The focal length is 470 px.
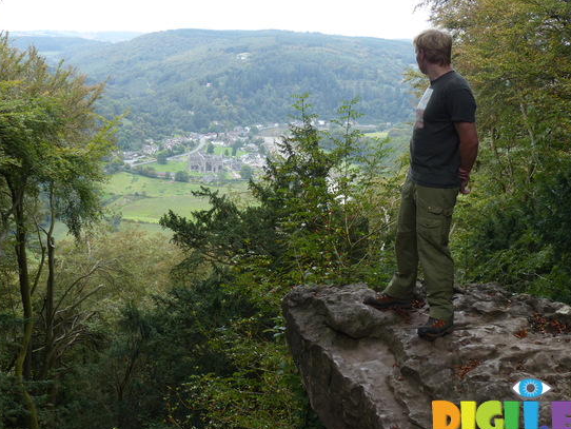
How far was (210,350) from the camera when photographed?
12.0 metres

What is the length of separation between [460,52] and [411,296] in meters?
9.38

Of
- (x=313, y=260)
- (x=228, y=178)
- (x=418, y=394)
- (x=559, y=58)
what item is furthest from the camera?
(x=228, y=178)

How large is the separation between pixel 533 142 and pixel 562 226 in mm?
4801

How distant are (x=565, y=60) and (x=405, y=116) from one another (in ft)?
130

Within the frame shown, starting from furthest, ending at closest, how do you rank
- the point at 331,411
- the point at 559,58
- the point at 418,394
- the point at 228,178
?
the point at 228,178 → the point at 559,58 → the point at 331,411 → the point at 418,394

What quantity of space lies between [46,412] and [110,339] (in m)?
4.53

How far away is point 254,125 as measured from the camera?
72870 millimetres

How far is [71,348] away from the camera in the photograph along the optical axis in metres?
17.5

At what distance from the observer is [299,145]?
619 cm

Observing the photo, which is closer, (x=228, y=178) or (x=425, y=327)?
(x=425, y=327)

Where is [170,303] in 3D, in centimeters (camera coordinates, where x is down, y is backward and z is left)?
(254, -1343, 332)

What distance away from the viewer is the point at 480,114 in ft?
37.5

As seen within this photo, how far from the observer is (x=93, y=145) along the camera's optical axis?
37.8 feet

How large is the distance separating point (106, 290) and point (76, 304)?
684 cm

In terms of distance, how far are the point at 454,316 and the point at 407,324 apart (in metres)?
0.38

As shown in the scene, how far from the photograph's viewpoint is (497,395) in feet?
9.71

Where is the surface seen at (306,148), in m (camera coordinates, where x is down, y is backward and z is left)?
(-0.82, -5.79, -0.25)

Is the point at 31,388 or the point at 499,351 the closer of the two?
the point at 499,351

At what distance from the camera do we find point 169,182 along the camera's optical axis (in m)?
63.7

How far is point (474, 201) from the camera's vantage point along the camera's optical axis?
10722 mm

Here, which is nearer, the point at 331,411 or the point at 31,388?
the point at 331,411

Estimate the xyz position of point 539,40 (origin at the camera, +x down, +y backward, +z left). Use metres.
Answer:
(-3.84, -10.40, -5.61)
